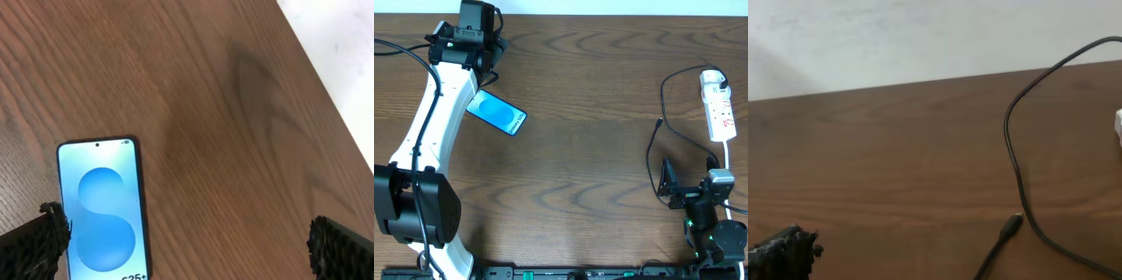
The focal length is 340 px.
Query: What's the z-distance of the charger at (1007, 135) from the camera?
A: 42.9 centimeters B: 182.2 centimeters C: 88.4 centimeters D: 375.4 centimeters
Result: A
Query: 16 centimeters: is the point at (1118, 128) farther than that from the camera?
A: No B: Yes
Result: B
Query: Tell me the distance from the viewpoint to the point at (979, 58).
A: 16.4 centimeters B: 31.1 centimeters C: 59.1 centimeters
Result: C
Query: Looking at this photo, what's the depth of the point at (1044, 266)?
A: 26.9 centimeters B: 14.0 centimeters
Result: A
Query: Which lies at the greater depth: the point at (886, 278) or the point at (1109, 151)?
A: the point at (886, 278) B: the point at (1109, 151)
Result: B
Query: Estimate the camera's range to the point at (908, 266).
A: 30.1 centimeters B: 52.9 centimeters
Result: A
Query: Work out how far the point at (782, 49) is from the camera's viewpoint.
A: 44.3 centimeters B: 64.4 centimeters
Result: B
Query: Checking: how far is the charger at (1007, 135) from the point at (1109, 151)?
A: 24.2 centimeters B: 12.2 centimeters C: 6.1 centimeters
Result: B
